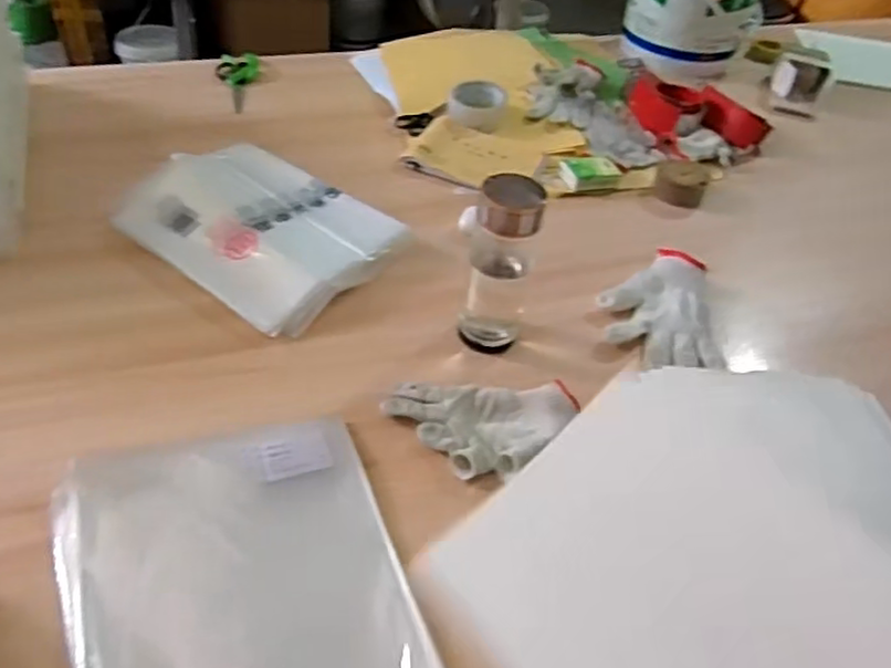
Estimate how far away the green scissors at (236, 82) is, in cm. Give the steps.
Opposite edges: (239, 55), (239, 113)
Actual size across the line of sight ≈ 9.6 cm
Apparent size = 113 − 55 = 58 px
Focal length ≈ 730 px
Distance from the camera = focal length × actual size ÷ apparent size = 730 × 9.6 ÷ 58 = 120.8 cm
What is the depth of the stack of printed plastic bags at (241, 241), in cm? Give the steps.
Opposite edges: (174, 155), (357, 286)
Actual size across the line of sight ≈ 27.1 cm
Apparent size = √((357 − 174)² + (286 − 155)²) = 225 px
Distance from the camera = focal length × actual size ÷ apparent size = 730 × 27.1 ÷ 225 = 87.9 cm
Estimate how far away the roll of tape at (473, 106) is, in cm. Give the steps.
Opposite edges: (447, 106), (507, 106)
Actual size across the line of sight ≈ 9.1 cm
Apparent size = 507 − 447 = 60 px
Distance from the camera = focal length × actual size ÷ apparent size = 730 × 9.1 ÷ 60 = 110.7 cm
